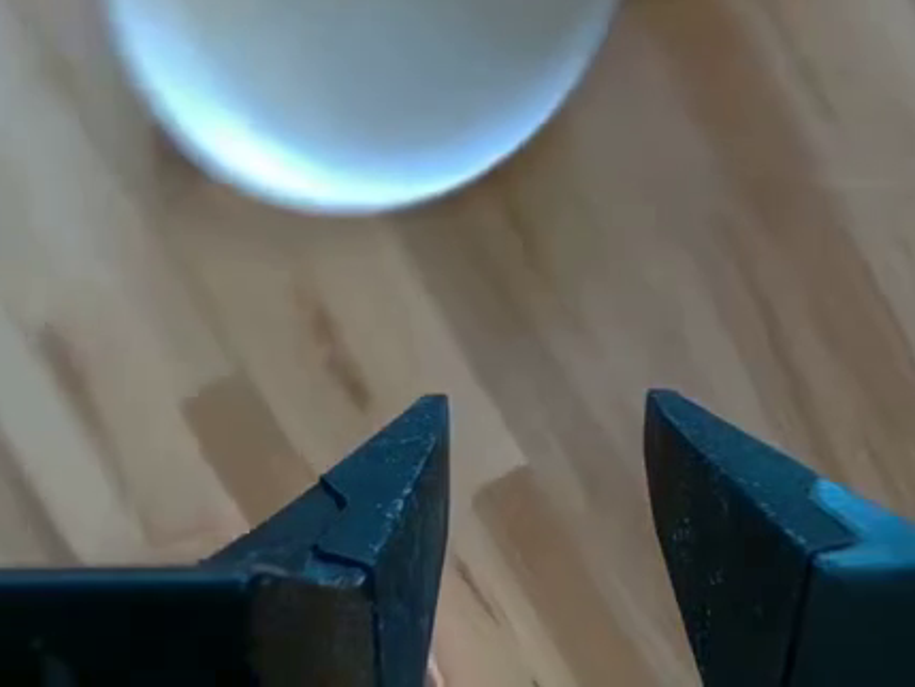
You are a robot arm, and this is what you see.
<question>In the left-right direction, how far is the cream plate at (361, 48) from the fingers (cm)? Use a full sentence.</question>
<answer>With respect to the gripper tips, the lateral displacement of the cream plate at (361, 48) is 6cm left.</answer>
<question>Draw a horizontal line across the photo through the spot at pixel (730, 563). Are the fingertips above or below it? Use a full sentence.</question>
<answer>The fingertips appear above the spot at pixel (730, 563) in the photo.</answer>
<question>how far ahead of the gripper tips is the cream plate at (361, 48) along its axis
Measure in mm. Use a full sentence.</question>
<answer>The forward distance from the fingertips along the gripper's pointing direction to the cream plate at (361, 48) is 214mm.</answer>
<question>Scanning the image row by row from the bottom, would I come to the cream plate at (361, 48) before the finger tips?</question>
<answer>No.</answer>
